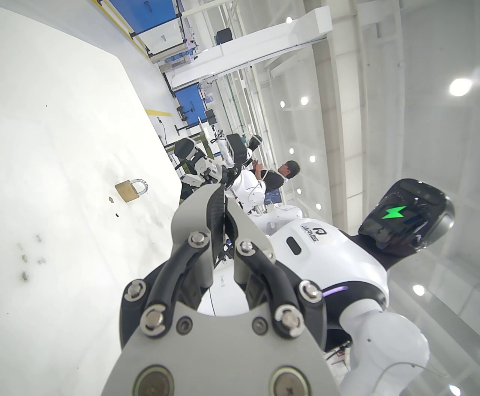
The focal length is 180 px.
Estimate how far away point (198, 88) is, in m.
4.95
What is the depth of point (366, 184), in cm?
366.6
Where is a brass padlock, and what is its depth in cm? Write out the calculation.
Location: (127, 191)
Endpoints: (129, 180), (136, 198)
Size in the image = sqrt((136 - 129)^2 + (198 - 180)^2) = 19 px
Real size ≈ 4.2 cm
Depth = focal length * real size / size in the image = 180 * 4.2 / 19 = 39.8 cm
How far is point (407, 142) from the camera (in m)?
2.60
